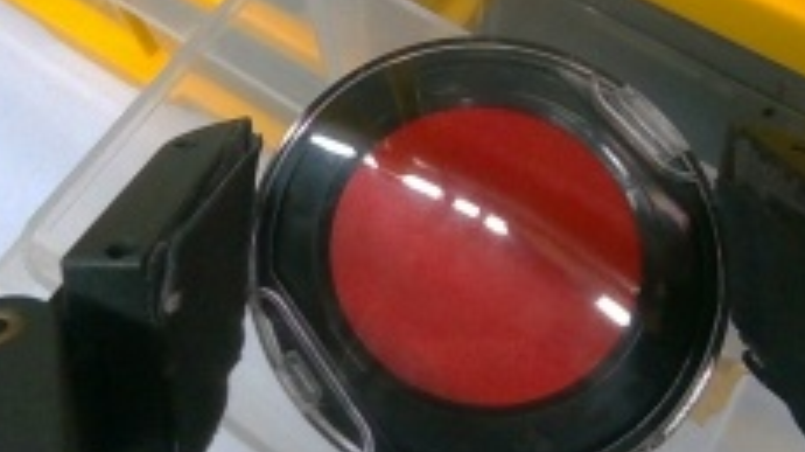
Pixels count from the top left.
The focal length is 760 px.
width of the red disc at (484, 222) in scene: 3.3 cm
